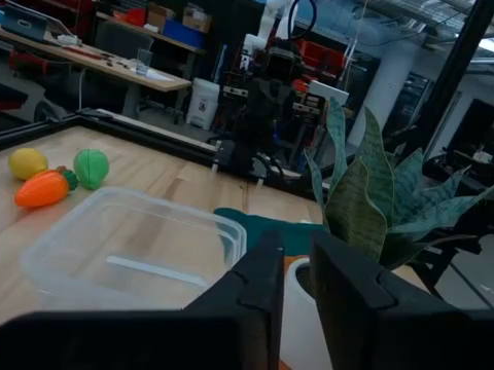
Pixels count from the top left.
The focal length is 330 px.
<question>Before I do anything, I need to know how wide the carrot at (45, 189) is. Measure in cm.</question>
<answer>I'd say 4.1 cm.</answer>
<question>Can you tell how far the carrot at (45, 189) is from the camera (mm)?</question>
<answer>The depth is 402 mm.</answer>
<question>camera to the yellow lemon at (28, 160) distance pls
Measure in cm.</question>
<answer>44.1 cm.</answer>
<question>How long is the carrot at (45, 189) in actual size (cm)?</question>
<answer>Roughly 8.4 cm at its longest.</answer>
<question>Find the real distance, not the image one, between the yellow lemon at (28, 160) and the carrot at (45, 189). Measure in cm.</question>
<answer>Estimated: 7.4 cm.</answer>
